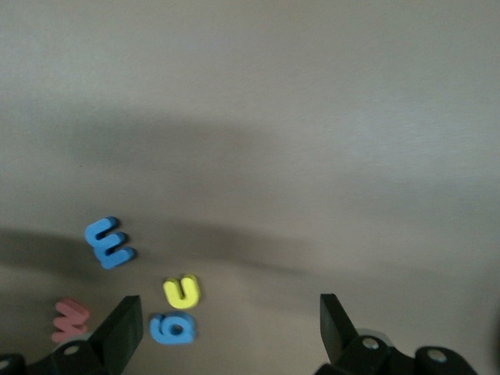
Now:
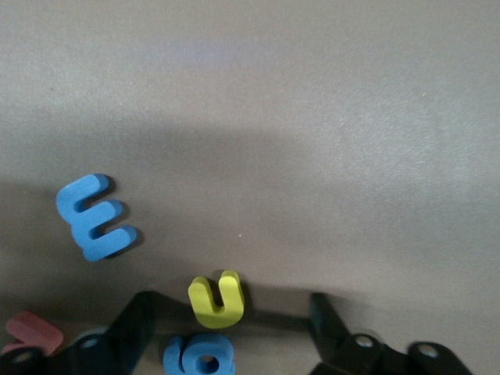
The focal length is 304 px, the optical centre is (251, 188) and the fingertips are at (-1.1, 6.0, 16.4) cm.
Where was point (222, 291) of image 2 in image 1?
[183, 287]
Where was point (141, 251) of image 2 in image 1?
[136, 261]
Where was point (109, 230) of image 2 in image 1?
[116, 250]
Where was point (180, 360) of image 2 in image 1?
[160, 327]
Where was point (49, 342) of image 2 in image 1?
[81, 316]
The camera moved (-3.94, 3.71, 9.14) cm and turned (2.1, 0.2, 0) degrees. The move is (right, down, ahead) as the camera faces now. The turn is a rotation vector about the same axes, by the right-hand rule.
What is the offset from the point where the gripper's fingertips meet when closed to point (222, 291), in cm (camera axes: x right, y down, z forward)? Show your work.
Match in image 1: (183, 287)
Lens distortion: small
Corrected for the turn = (183, 287) rotated by (-2.1, -0.2, 0) degrees = (181, 300)
Disparity in x = 181 - 222 = -41 px
Pixels from centre = 181 - 251 = -70 px
Depth = (focal length * move right - pixels from centre * move ahead) / disparity = (304 * (-3.94) - (-70) * 9.14) / (-41) = (-1197.76 - (-639.8)) / (-41) = -557.96 / (-41) = 13.6 cm
Right of the camera = (x - centre x) * depth / focal length = (222 - 251) * 13.6 / 304 = -1.3 cm
Down from the camera = (y - centre y) * depth / focal length = (291 - 188) * 13.6 / 304 = 4.6 cm
From the fingertips = (right, down, depth) - fingertips = (-1.3, 4.6, 13.6) - (-1.1, 6.0, 16.4) = (-0.2, -1.4, -2.8) cm
Would the fingertips close on that exact spot? maybe
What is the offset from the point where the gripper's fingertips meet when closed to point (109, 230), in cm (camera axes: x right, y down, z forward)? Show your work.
Match in image 1: (116, 250)
Lens distortion: small
Corrected for the turn = (116, 250) rotated by (-2.1, -0.2, 0) degrees = (114, 262)
Disparity in y = 262 - 230 = 32 px
Pixels from centre = 262 - 188 = 74 px
Depth = (focal length * move down - pixels from centre * move ahead) / disparity = (304 * 3.71 - 74 * 9.14) / 32 = (1127.84 - 676.36) / 32 = 451.48 / 32 = 14.1 cm
Right of the camera = (x - centre x) * depth / focal length = (109 - 251) * 14.1 / 304 = -6.6 cm
Down from the camera = (y - centre y) * depth / focal length = (230 - 188) * 14.1 / 304 = 1.9 cm
From the fingertips = (right, down, depth) - fingertips = (-6.6, 1.9, 14.1) - (-1.1, 6.0, 16.4) = (-5.5, -4.1, -2.3) cm
Would the fingertips close on that exact spot? no
